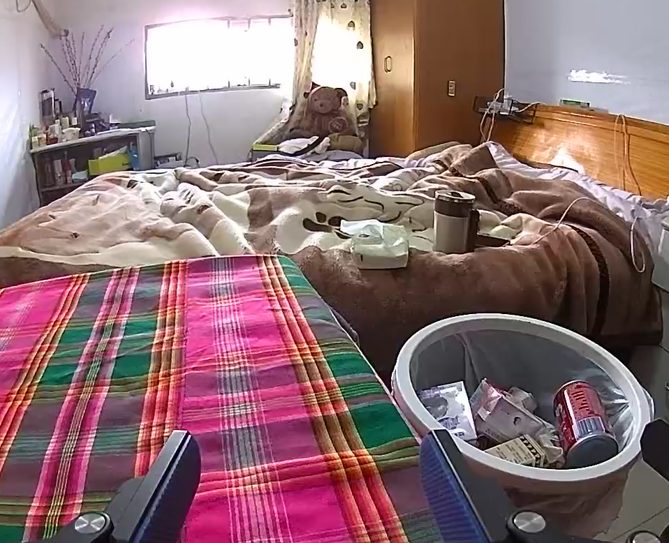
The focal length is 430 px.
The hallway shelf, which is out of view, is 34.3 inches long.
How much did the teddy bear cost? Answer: Can't tell from the photo.
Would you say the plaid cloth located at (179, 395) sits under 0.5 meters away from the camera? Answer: yes
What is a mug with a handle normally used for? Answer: It is normally used for holding drinks.
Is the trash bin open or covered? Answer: The trash bin is open, with no lid on it.
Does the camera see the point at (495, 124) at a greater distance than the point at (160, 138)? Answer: no
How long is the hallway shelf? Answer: 34.3 inches
